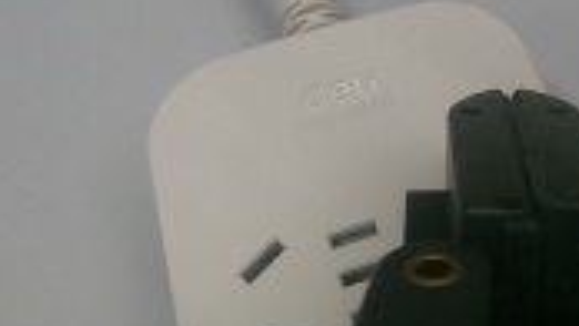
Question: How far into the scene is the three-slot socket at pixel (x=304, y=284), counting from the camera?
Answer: It's 0.112 m away.

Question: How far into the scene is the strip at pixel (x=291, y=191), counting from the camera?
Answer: It's 0.119 m away.

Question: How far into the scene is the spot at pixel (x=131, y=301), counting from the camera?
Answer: It's 0.150 m away.

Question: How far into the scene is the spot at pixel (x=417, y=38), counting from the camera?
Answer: It's 0.128 m away.

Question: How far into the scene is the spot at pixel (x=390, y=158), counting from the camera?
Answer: It's 0.118 m away.

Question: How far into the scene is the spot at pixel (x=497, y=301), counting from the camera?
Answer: It's 0.074 m away.

